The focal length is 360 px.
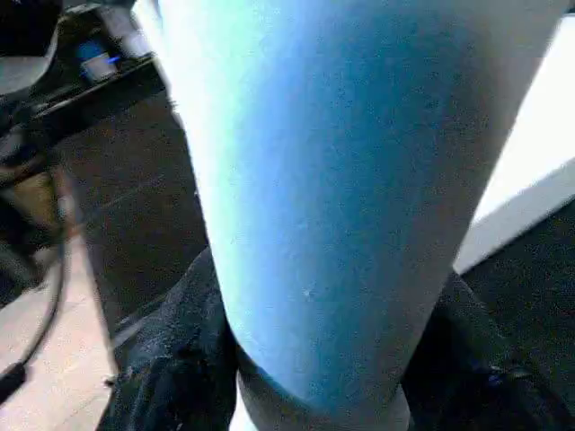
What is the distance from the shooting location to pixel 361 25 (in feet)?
0.111

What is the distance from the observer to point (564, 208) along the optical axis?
0.271 metres

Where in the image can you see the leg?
(333, 197)
